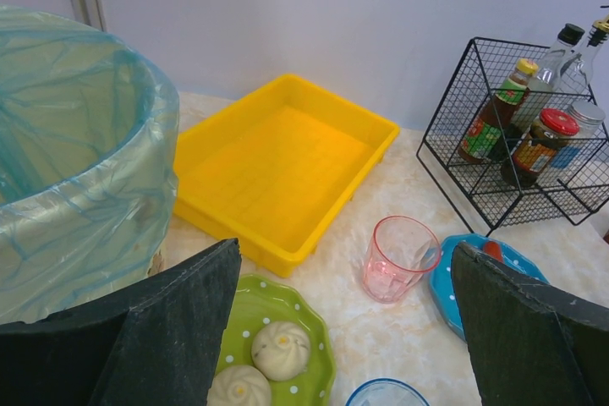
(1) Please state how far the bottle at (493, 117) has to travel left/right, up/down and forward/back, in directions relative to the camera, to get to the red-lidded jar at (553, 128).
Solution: right: 8.0 cm, down: 2.7 cm, back: 4.1 cm
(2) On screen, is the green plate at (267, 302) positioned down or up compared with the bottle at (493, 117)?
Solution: down
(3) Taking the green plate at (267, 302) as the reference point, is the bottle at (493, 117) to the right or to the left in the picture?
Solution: right
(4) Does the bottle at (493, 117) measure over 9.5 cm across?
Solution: nope
